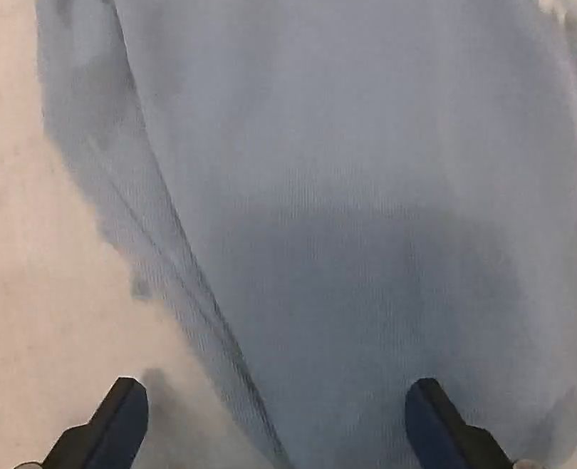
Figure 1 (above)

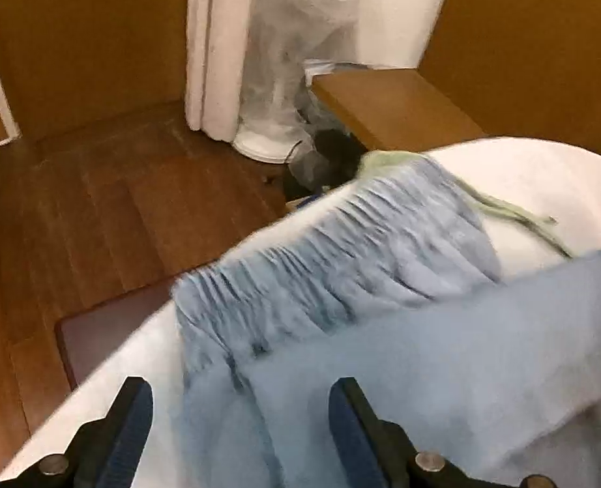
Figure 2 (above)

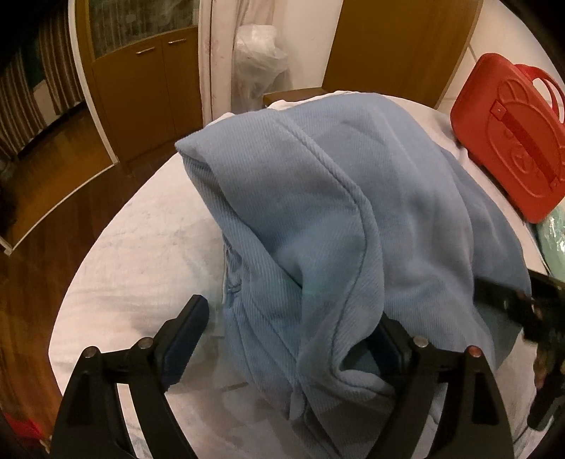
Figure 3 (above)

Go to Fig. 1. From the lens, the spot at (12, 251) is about 13.7 cm away.
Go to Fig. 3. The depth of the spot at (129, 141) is 105.4 cm.
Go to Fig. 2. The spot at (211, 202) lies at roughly 125.8 cm from the camera.
